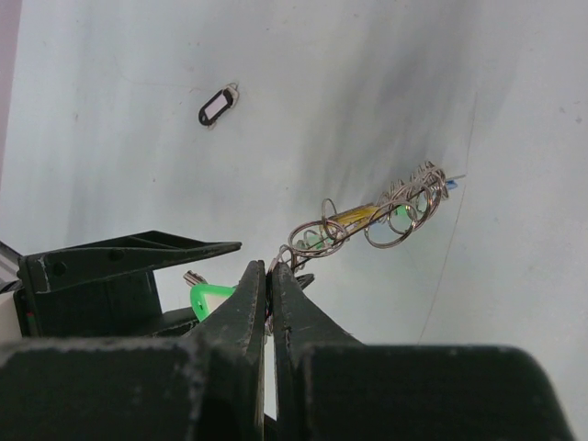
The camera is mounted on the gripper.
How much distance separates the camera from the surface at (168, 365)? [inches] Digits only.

1.3

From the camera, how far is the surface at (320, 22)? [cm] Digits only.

36.7

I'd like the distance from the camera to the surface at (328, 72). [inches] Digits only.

14.4

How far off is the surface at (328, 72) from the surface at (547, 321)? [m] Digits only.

0.271

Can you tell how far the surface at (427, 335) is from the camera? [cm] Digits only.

34.1

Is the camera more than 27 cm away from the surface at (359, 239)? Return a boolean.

True

